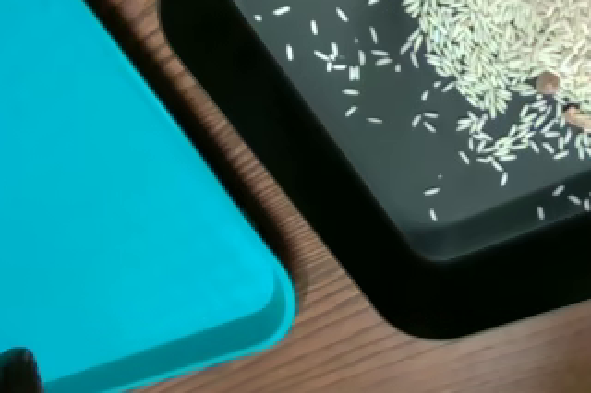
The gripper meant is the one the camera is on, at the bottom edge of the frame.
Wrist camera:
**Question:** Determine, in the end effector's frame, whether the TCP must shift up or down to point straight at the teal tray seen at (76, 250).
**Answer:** For pointing at the teal tray seen at (76, 250), the required vertical shift in the gripper's frame is down.

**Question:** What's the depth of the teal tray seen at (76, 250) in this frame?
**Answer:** The picture puts the teal tray seen at (76, 250) at a depth of 34.1 centimetres.

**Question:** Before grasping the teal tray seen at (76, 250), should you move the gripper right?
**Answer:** No

